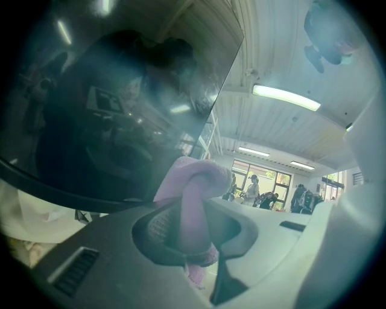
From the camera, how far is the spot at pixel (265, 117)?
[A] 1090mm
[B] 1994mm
B
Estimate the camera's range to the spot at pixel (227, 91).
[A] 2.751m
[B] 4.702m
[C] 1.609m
C
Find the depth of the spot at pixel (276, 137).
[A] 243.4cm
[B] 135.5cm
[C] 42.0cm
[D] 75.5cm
A
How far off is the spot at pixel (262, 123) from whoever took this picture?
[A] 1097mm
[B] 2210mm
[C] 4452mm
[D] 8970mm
B
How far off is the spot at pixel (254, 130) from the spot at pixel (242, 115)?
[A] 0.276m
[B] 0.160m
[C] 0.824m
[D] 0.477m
C
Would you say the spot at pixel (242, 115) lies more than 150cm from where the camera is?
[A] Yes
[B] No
A
